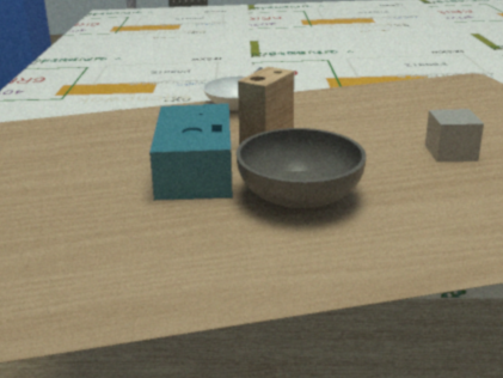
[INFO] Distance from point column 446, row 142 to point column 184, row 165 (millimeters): 268
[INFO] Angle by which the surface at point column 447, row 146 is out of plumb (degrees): 0
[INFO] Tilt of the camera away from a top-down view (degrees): 62
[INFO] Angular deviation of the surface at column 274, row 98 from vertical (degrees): 0
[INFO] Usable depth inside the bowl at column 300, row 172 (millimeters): 36
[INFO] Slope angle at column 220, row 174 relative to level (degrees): 90
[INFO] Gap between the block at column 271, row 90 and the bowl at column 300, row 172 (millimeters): 37
